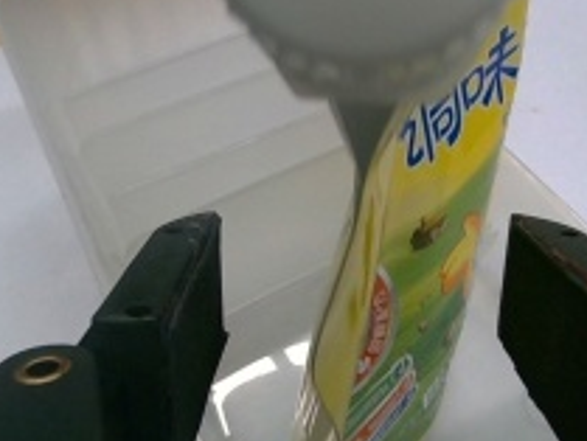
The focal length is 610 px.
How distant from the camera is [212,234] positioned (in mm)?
99

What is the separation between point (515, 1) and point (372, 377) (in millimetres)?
94

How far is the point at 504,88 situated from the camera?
14.4cm

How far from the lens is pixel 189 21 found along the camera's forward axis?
262mm

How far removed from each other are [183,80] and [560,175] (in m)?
0.18

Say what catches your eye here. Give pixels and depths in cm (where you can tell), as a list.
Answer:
- clear tub [91, 46]
- pouch [414, 313]: 15.3 cm

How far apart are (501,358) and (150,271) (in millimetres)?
176

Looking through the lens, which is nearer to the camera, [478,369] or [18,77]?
[18,77]

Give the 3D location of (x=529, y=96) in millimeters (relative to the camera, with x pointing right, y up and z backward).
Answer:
(119, 62, -306)

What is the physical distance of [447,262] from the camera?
155 mm

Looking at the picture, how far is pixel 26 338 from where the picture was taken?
23.7 centimetres

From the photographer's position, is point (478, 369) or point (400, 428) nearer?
point (400, 428)

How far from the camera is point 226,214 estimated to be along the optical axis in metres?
0.26

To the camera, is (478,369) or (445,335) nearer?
(445,335)

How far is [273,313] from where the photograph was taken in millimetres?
236

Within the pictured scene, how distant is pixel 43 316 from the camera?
0.796 feet

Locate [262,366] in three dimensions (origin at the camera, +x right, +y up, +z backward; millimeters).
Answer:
(-11, -53, -223)

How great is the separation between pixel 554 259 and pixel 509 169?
20.4cm
